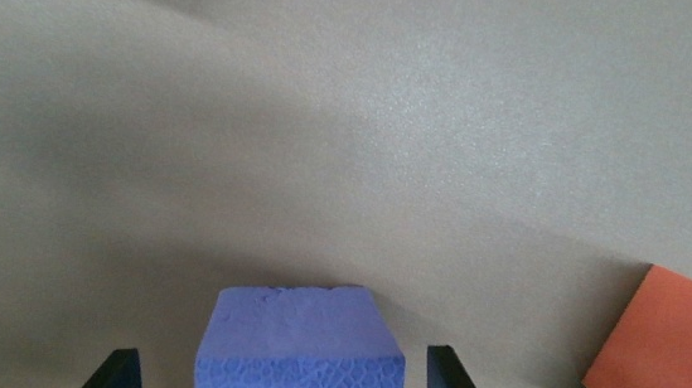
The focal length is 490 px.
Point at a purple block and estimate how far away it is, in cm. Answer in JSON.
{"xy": [298, 374], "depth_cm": 13.7}
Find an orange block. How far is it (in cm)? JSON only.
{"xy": [654, 370], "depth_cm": 18.0}
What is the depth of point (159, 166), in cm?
18.5
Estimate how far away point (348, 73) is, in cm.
18.4
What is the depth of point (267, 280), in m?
0.193
